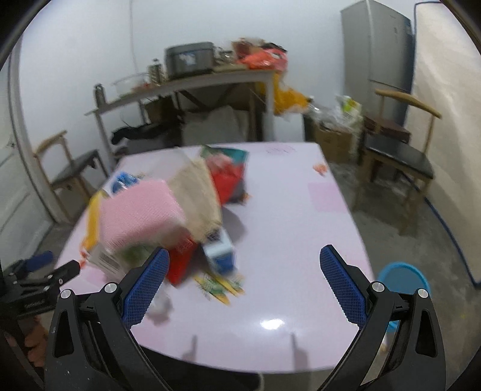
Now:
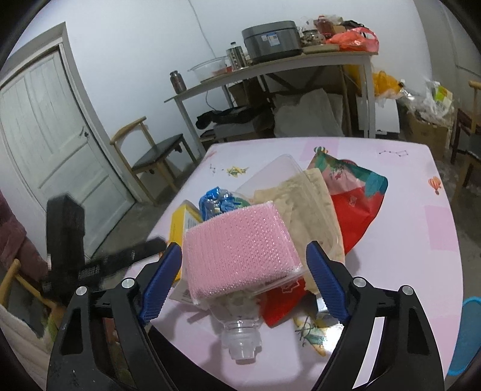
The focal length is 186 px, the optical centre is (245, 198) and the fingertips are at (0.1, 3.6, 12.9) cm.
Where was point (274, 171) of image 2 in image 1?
[167, 160]
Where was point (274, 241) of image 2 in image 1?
[164, 202]
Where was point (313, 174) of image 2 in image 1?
[198, 162]
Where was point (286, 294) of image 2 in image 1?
[182, 253]
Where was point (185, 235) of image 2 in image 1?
[98, 207]
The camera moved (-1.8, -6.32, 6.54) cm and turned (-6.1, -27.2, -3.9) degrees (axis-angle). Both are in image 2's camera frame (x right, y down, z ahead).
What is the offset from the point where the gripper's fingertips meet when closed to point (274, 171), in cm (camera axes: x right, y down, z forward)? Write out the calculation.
Match in image 1: (167, 160)
Lens distortion: too large to triangulate
Depth by eye ~ 24.2 cm
Right of the camera = (x - centre x) * depth / focal length = (274 - 245) * 24.2 / 186 = 3.8 cm
Down from the camera = (y - centre y) * depth / focal length = (171 - 198) * 24.2 / 186 = -3.5 cm
Offset = (right, down, depth) - fingertips = (3.8, -3.5, 24.2) - (0.1, 3.6, 12.9) = (3.7, -7.1, 11.3) cm
Between the fingers? no
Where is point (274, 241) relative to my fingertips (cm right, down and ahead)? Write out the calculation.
Match in image 1: (164, 202)
Lens distortion: small
Without the rotation = (164, 202) rotated by (6.1, 27.2, 3.9) degrees = (257, 180)
Parallax in y = 180 - 241 = -61 px
Pixels from centre = 180 - 198 = -18 px
Depth = (focal length * move down - pixels from centre * move ahead) / parallax = (186 * (-6.32) - (-18) * 6.54) / (-61) = (-1175.52 - (-117.72)) / (-61) = -1057.8 / (-61) = 17.3 cm
Right of the camera ~ 2.8 cm
Down from the camera ~ 4.2 cm
Offset = (right, down, depth) - fingertips = (2.8, 4.2, 17.3) - (0.1, 3.6, 12.9) = (2.7, 0.6, 4.4) cm
Between the fingers? no
